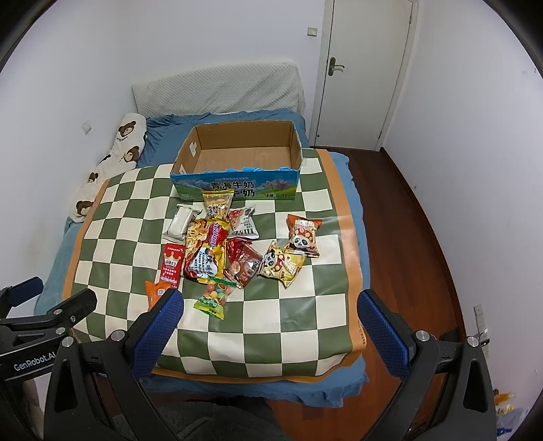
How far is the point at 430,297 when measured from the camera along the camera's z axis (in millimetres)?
1131

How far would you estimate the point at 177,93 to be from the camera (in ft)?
4.559

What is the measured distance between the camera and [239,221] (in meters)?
0.504

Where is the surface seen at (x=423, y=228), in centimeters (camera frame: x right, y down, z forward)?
(134.8, -2.0, 148.3)

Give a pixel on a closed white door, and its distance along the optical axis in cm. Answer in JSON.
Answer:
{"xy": [364, 68], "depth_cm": 128.6}

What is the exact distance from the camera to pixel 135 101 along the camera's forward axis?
1.349 m

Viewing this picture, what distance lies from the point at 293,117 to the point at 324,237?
1.387 meters

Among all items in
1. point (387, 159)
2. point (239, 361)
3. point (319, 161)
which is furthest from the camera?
point (387, 159)

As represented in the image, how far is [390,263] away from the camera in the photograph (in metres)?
1.299

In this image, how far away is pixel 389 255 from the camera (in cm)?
133.0

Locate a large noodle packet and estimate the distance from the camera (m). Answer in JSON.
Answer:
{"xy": [207, 251], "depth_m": 0.466}

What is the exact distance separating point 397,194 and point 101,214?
213.4 centimetres

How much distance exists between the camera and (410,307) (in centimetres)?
110.3

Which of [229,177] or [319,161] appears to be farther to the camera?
[319,161]

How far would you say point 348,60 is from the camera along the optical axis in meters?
1.253

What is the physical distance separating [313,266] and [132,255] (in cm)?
46.9

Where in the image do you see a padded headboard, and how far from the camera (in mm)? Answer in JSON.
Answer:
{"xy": [217, 88], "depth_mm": 1413}

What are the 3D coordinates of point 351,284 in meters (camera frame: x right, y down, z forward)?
(0.185, 0.124, 0.442)

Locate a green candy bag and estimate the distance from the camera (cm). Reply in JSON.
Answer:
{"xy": [213, 295], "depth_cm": 42.7}

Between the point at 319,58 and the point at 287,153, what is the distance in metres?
1.366

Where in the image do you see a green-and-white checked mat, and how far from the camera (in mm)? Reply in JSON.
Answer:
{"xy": [129, 217], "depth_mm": 521}

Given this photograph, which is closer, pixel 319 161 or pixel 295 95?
pixel 319 161

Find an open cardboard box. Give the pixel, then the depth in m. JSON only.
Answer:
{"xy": [190, 149], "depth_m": 0.599}
